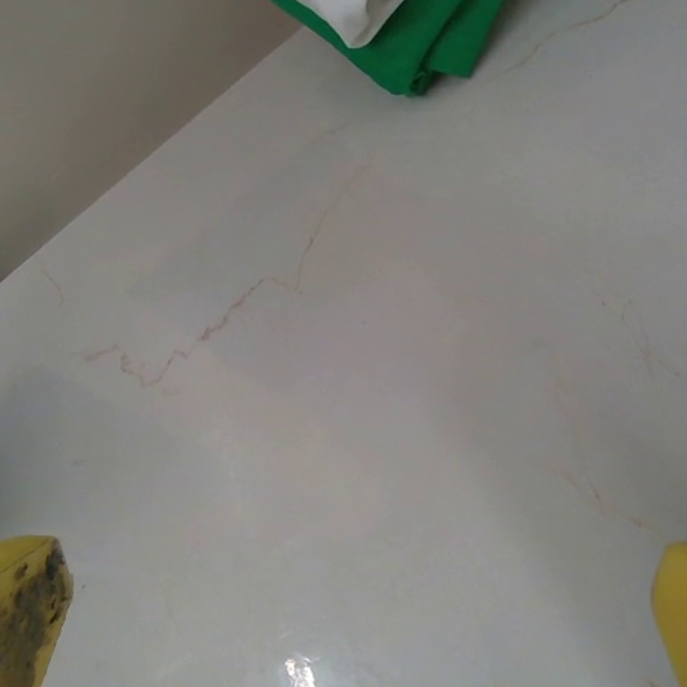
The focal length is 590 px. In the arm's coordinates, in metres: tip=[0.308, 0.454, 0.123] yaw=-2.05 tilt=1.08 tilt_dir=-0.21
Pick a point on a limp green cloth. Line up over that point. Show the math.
Limp green cloth: pixel (436, 36)
Where the gripper would land: (517, 639)
Offset right in the picture ≈ 0.003 m
Offset up in the picture ≈ 0.267 m
Picture right, in the arm's axes = (cos(yaw), sin(yaw)) = (cos(-2.05), sin(-2.05)) = (-0.461, -0.887)
Picture up, in the arm's axes = (-sin(yaw), cos(yaw)) = (0.887, -0.461)
Move = offset right × picture right + offset up × picture up = 0.003 × (-0.461, -0.887) + 0.267 × (0.887, -0.461) = (0.235, -0.126) m
Goal = tip + move = (0.308, 0.454) + (0.235, -0.126) = (0.543, 0.328) m
Distance to move = √(0.235² + (-0.126)²) = 0.267 m
Already lined up (within 0.02 m)? 0.267 ≥ 0.02, so no
